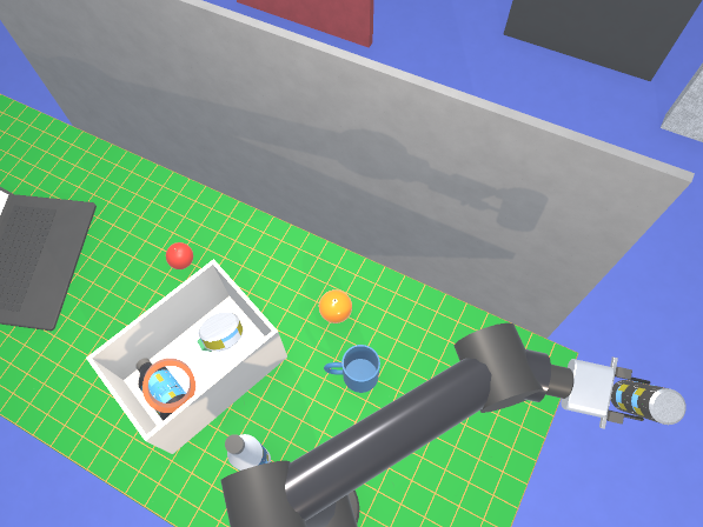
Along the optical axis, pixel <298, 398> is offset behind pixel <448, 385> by 0.30 meters.
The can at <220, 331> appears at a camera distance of 1.16 meters.
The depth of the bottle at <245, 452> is 0.99 meters.
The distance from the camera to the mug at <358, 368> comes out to 1.24 meters.
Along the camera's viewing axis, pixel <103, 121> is 2.04 meters out.
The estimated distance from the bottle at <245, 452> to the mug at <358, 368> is 0.33 meters.
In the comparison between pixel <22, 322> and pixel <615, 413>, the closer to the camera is pixel <615, 413>.
